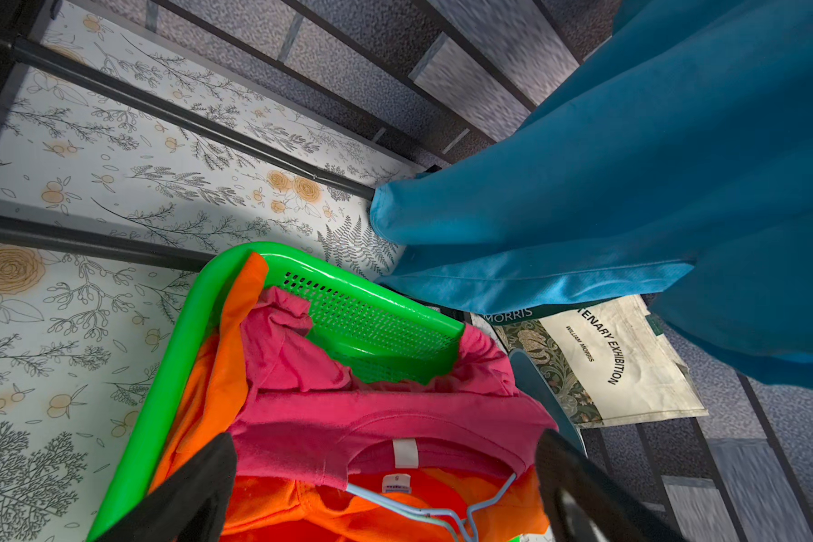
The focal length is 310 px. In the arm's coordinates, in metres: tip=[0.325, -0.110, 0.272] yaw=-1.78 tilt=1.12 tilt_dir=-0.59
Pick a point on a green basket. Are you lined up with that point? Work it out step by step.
Green basket: pixel (376, 331)
Spot straight below the gripper: (209, 454)
Offset right in the image ≈ 0.146 m
Offset up in the image ≈ 0.122 m
Image right, in the arm's axes = (cos(yaw), sin(yaw)) = (cos(-1.78), sin(-1.78)) = (-0.208, -0.978)
Image up, in the arm's axes = (-sin(yaw), cos(yaw)) = (0.978, -0.208)
Move = offset right · image right + offset up · image up = 0.146 · (-0.208, -0.978) + 0.122 · (0.978, -0.208) = (0.089, -0.168) m
Target = tip + move = (0.325, -0.110) + (0.089, -0.168) = (0.414, -0.278) m
Distance to move = √(0.089² + (-0.168)²) = 0.190 m
Lined up (within 0.02 m)? 0.190 ≥ 0.02, so no
